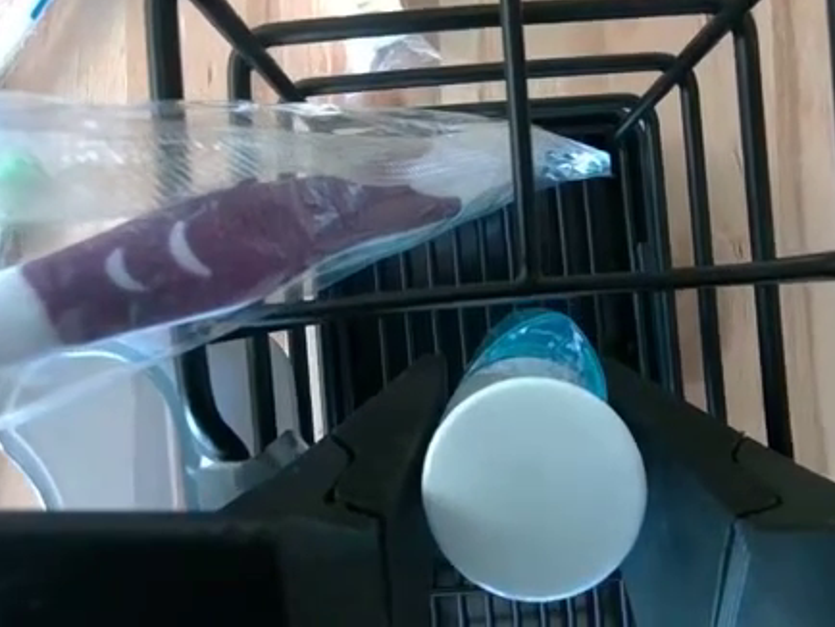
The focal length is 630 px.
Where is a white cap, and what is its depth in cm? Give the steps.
Location: (533, 479)
Endpoints: (422, 489), (645, 489)
Span in pixels = 645 − 422 = 223 px
True span ≈ 2.2 cm
Depth = focal length × true span / span in pixels = 630 × 2.2 / 223 = 6.2 cm
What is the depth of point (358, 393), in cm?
15.0
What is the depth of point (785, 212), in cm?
15.5
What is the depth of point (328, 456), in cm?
6.9
